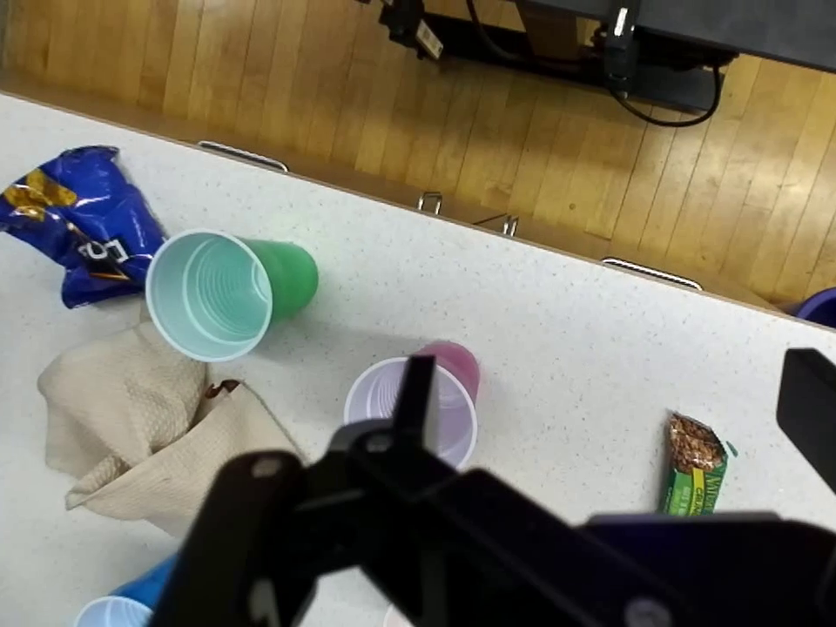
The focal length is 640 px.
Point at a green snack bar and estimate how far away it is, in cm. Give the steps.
Location: (695, 449)
Edges: (668, 463), (725, 466)
Apparent size = √((725 − 668)² + (466 − 463)²) = 57 px
True size ≈ 4.4 cm
Distance from the camera = focal length × true size ÷ apparent size = 640 × 4.4 ÷ 57 = 49.4 cm
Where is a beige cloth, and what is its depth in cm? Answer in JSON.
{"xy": [122, 386], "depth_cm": 51.9}
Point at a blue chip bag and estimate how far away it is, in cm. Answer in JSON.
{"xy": [71, 207], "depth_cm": 51.0}
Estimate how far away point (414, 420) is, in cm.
12.6
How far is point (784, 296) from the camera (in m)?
1.338
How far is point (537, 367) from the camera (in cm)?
52.8
